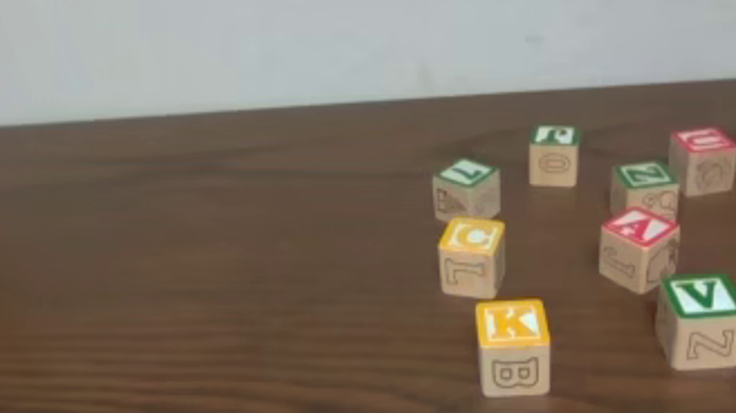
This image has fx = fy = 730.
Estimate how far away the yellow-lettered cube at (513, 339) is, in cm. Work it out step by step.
Real size: about 4.0 cm
Endpoints: (511, 302), (517, 394)
Apparent size = sqrt((517 - 511)^2 + (394 - 302)^2) = 92 px
Distance = focal length * real size / apparent size = 730 * 4.0 / 92 = 31.7 cm
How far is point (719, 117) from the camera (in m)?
0.534
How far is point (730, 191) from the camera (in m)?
0.445
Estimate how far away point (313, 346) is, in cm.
36.6
